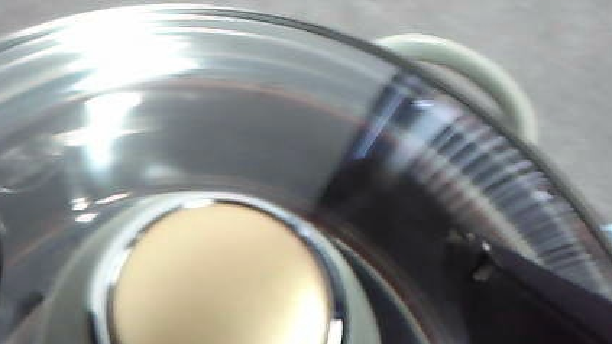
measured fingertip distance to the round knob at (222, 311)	1.5 centimetres
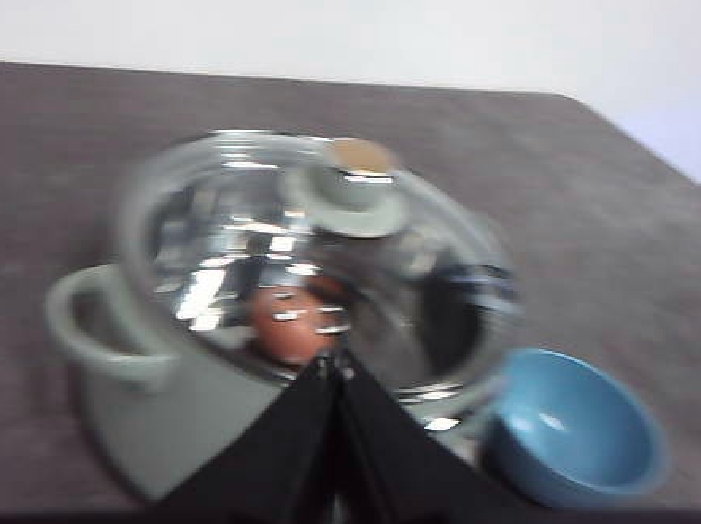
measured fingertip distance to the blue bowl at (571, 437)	43.5 centimetres
